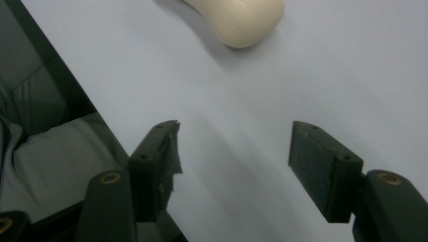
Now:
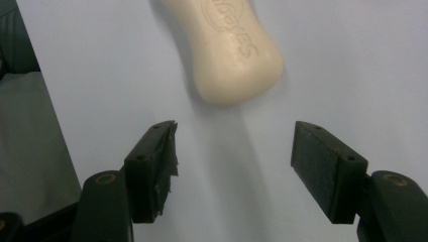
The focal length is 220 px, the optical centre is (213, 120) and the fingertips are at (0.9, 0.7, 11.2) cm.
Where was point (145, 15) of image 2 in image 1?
[152, 9]
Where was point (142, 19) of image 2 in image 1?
[150, 12]
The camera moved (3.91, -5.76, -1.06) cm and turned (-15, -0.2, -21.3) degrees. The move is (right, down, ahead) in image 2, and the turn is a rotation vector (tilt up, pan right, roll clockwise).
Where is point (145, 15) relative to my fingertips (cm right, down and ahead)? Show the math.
Match in image 1: (152, 9)
Lens distortion: small
Without the rotation = (152, 9) rotated by (15, 0.2, 21.3) degrees = (206, -94)
Shift in y = -94 − 15 = -109 px
Pixels from centre = -94 − 120 = -214 px
Depth = (focal length × move down − pixels from centre × move ahead) / shift = (220 × (-5.76) − (-214) × (-1.06)) / (-109) = (-1267.2 − 226.84) / (-109) = -1494.04 / (-109) = 13.7 cm
Right of the camera = (x − centre x) × depth / focal length = (145 − 213) × 13.7 / 220 = -4.2 cm
Down from the camera = (y − centre y) × depth / focal length = (15 − 120) × 13.7 / 220 = -6.5 cm
From the fingertips = (right, down, depth) − fingertips = (-4.2, -6.5, 13.7) − (0.9, 0.7, 11.2) = (-5.1, -7.2, 2.5) cm
If I closed now, would that point be between the fingertips? no
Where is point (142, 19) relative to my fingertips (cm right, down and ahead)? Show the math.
Match in image 1: (150, 12)
Lens distortion: small
Without the rotation = (150, 12) rotated by (15, 0.2, 21.3) degrees = (202, -91)
Shift in y = -91 − 19 = -110 px
Pixels from centre = -91 − 120 = -211 px
Depth = (focal length × move down − pixels from centre × move ahead) / shift = (220 × (-5.76) − (-211) × (-1.06)) / (-110) = (-1267.2 − 223.66) / (-110) = -1490.86 / (-110) = 13.6 cm
Right of the camera = (x − centre x) × depth / focal length = (142 − 213) × 13.6 / 220 = -4.4 cm
Down from the camera = (y − centre y) × depth / focal length = (19 − 120) × 13.6 / 220 = -6.2 cm
From the fingertips = (right, down, depth) − fingertips = (-4.4, -6.2, 13.6) − (0.9, 0.7, 11.2) = (-5.3, -6.9, 2.4) cm
If I closed now, would that point be between the fingertips? no
